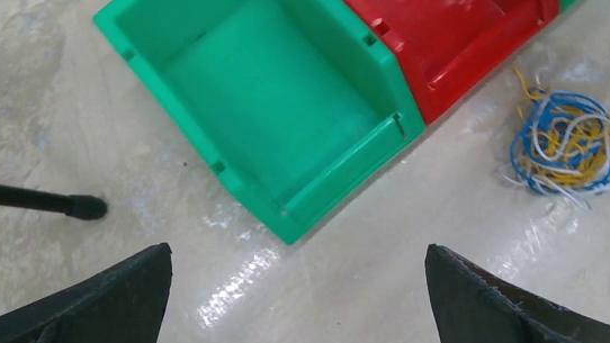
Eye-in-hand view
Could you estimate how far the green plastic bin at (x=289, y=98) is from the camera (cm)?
32.6 centimeters
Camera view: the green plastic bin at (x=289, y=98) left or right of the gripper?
left
